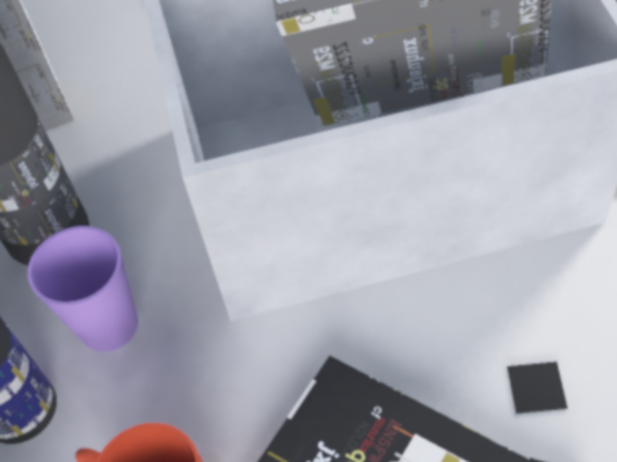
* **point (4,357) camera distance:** 729 mm
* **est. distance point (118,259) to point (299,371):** 191 mm
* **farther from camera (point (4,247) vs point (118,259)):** Point (4,247)
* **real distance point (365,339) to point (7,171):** 353 mm
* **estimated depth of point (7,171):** 807 mm
